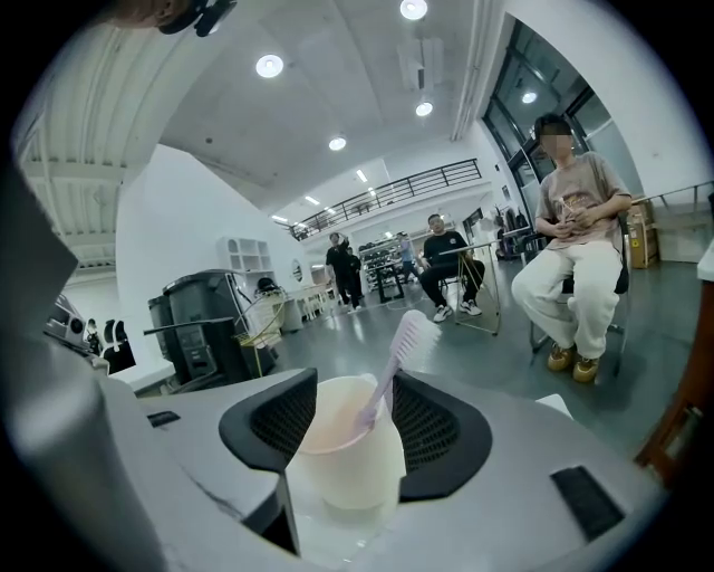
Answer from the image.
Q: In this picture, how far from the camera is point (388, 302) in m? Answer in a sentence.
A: I'd estimate 3.33 m.
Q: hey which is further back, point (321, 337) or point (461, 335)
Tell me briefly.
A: Probably point (321, 337).
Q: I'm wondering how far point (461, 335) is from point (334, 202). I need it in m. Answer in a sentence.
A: It comes to 6.59 m.
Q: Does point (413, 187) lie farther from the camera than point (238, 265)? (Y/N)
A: Y
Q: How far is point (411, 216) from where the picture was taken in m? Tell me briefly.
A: About 5.36 m from the camera.
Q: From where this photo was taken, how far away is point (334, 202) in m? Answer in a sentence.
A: It's roughly 6.33 m from the lens.
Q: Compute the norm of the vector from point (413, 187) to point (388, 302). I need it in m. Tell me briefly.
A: Looks like 4.11 m.
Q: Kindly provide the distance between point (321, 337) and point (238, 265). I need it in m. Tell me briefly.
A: Roughly 1.77 m in a straight line.
